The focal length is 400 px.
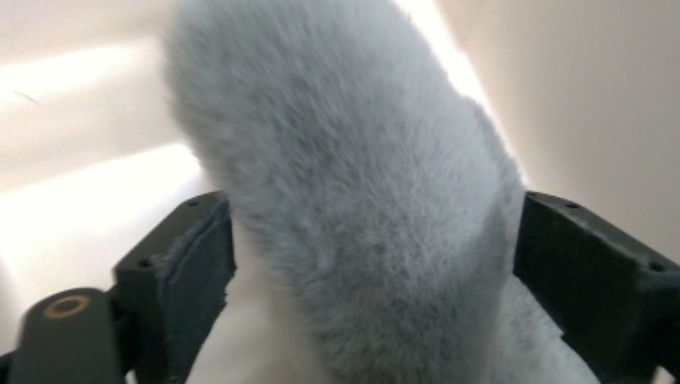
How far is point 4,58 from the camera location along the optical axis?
145 mm

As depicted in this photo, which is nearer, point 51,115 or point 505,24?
point 51,115

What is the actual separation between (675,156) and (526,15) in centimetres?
9.8

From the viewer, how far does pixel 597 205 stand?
205mm

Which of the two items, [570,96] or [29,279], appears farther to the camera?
[570,96]

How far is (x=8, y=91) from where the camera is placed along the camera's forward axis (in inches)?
5.76

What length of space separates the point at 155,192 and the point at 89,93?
47 mm

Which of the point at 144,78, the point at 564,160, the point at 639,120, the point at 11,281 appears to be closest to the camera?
the point at 11,281

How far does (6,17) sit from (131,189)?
7.0cm

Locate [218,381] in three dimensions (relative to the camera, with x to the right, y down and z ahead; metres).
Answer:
(-0.045, 0.070, 0.146)

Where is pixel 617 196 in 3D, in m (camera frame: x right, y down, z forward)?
(0.143, 0.002, 0.201)

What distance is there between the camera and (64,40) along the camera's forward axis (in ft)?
0.493

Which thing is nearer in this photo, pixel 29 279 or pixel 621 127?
pixel 29 279

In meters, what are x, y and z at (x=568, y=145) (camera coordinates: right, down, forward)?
(0.120, -0.024, 0.205)

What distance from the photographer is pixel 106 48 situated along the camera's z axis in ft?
0.514

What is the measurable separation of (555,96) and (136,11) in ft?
0.661

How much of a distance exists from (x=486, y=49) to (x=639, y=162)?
95 millimetres

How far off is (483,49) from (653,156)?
99mm

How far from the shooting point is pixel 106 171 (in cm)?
15.0

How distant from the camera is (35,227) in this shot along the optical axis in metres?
0.142

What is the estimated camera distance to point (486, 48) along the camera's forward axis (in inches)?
8.48

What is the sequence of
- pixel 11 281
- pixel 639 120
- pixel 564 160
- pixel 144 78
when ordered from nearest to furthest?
pixel 11 281 → pixel 144 78 → pixel 639 120 → pixel 564 160

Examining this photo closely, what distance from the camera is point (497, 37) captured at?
212 millimetres
